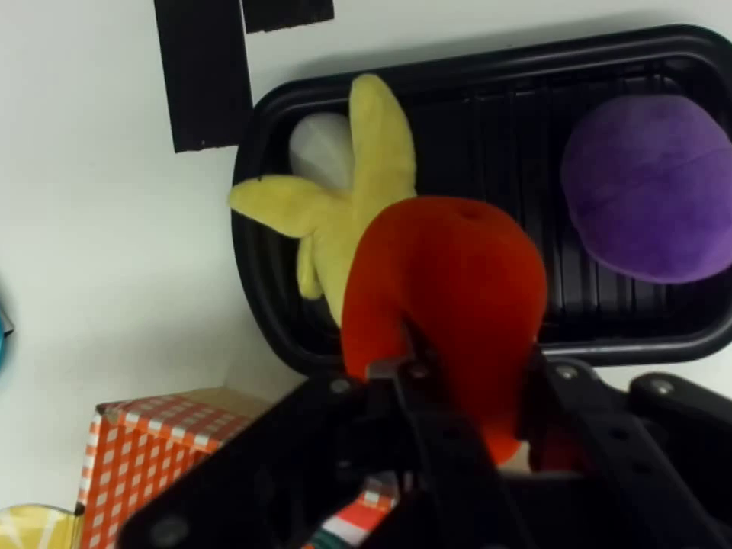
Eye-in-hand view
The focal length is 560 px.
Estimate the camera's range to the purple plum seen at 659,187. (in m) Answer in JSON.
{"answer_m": 0.204}
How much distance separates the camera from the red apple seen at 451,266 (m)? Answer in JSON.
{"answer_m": 0.150}
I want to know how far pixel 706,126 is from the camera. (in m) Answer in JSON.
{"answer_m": 0.206}
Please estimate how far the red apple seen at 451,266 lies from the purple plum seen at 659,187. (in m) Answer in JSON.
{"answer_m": 0.103}
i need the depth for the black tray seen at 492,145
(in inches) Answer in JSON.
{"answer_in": 11.3}
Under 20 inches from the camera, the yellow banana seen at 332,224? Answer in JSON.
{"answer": true}
